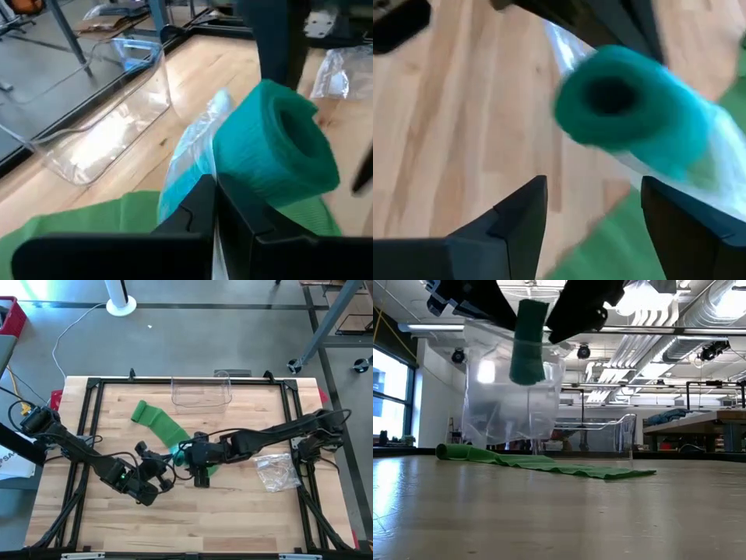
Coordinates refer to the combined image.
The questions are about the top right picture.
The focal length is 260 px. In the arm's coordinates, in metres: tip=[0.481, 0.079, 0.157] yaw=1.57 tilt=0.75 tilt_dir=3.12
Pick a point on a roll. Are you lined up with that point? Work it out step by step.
Roll: at (630, 111)
Where the gripper would land if lowered straight down: (579, 221)
Gap right in the picture ~ 0.010 m
Gap up in the picture ~ 0.023 m
Picture right, in the arm's axes = (cos(yaw), sin(yaw)) = (cos(1.57), sin(1.57)) = (0.001, 1.000)
Picture up, in the arm's axes = (-sin(yaw), cos(yaw)) = (-1.000, 0.001)
Move = gap right * picture right + gap up * picture up = 0.010 * (0.001, 1.000) + 0.023 * (-1.000, 0.001) = (-0.023, 0.010) m
Goal = tip + move = (0.481, 0.079) + (-0.023, 0.010) = (0.458, 0.089) m
Length of the move = sqrt((-0.023)**2 + 0.010**2) = 0.025 m
Lined up (within 0.02 m)? 0.025 >= 0.02, so no
